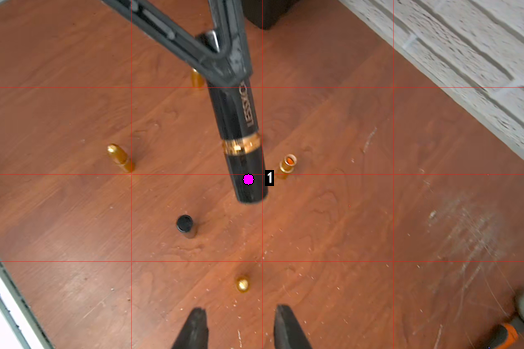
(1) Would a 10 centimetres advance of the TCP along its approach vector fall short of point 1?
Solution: nope
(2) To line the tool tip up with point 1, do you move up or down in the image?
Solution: up
